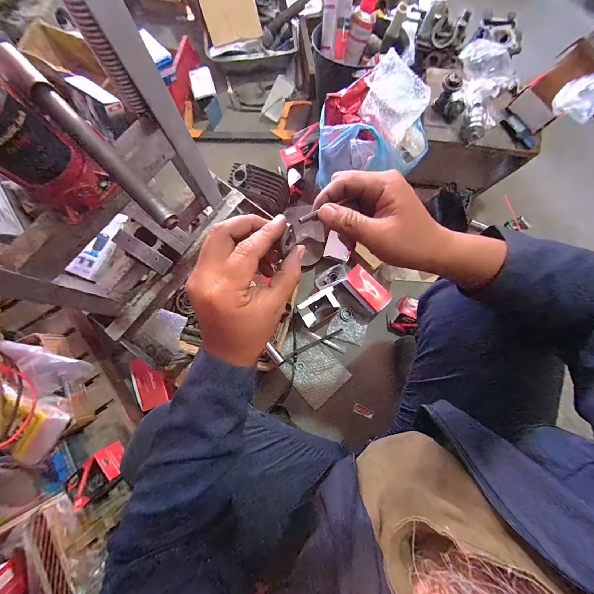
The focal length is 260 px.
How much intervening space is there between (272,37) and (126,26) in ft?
2.757

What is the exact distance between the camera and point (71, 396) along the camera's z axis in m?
0.542

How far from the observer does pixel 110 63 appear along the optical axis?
0.294 metres

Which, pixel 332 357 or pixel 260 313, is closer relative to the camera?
pixel 260 313

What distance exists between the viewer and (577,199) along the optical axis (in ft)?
3.279

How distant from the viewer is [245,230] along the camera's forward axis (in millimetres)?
218

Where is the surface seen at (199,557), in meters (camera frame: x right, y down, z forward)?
(-0.084, 0.225, 0.226)

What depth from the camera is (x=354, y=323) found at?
2.397ft

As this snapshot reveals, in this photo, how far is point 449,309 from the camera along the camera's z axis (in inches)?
14.95

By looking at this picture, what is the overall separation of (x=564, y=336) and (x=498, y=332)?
0.204ft

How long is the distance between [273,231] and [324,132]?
0.455 meters

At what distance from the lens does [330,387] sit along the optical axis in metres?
0.701

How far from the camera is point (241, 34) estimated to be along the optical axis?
0.815 metres

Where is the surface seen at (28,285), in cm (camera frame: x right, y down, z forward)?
(-36.3, -1.6, 35.5)

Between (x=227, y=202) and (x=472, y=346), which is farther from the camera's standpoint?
(x=227, y=202)

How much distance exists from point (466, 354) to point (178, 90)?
1053 millimetres

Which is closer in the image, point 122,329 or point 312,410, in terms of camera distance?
point 122,329

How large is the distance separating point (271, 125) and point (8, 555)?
117.0 centimetres

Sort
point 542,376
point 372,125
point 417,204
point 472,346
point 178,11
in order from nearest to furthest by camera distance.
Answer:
point 417,204, point 542,376, point 472,346, point 372,125, point 178,11

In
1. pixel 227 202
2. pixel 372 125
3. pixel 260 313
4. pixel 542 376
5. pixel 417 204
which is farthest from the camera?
pixel 227 202

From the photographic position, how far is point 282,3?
0.928 metres

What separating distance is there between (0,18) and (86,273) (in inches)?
36.44

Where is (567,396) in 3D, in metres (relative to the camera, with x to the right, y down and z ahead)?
(0.272, 0.100, 0.263)
